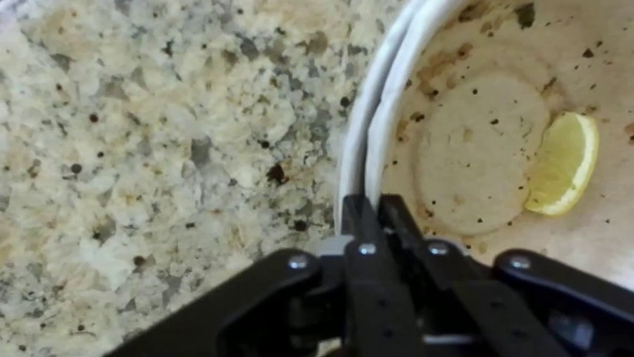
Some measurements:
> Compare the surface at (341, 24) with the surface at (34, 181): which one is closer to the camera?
the surface at (34, 181)
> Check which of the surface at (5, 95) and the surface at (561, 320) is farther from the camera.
the surface at (5, 95)
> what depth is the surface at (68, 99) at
around 7.8 inches
